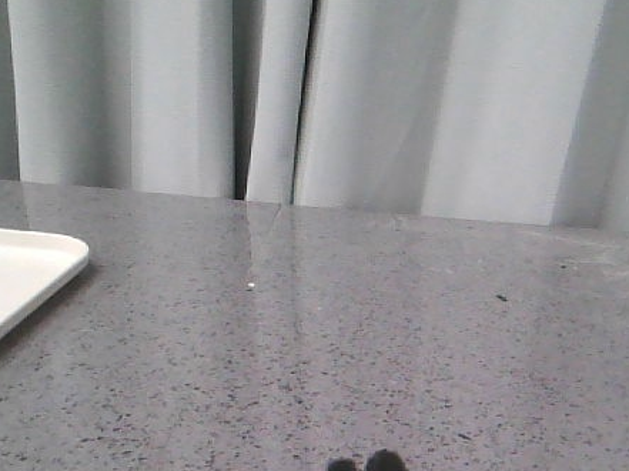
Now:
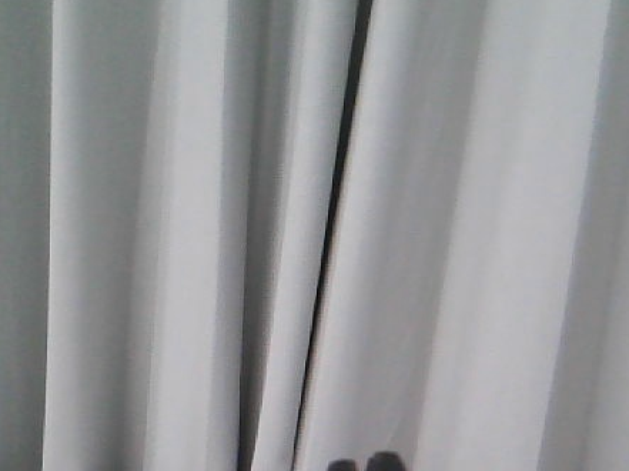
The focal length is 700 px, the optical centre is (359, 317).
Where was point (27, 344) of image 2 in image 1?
out of view
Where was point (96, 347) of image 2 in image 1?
[65, 18]
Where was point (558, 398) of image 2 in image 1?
[595, 83]
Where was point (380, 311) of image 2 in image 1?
out of view
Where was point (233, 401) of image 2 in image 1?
[226, 86]
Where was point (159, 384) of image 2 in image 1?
[141, 66]
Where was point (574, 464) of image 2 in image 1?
[604, 169]
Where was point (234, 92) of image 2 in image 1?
out of view
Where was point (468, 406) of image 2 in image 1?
[492, 96]
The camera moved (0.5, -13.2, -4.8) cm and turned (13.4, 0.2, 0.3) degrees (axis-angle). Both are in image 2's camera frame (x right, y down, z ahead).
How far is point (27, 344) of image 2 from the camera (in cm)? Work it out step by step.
In image 1: out of view, so can't triangulate
Depth ≈ 70.8 cm
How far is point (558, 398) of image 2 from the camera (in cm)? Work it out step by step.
In image 1: (595, 83)
Lens distortion: small
Corrected for the turn = (595, 83) rotated by (-13.4, -0.2, -0.3) degrees = (580, 254)
Shift in y = 254 − 398 = -144 px
Pixels from centre = 254 − 317 = -63 px
Depth = (focal length × move down − pixels from centre × move ahead) / shift = (700 × (-13.2) − (-63) × (-4.8)) / (-144) = (-9240 − 302.4) / (-144) = -9542.4 / (-144) = 66.3 cm
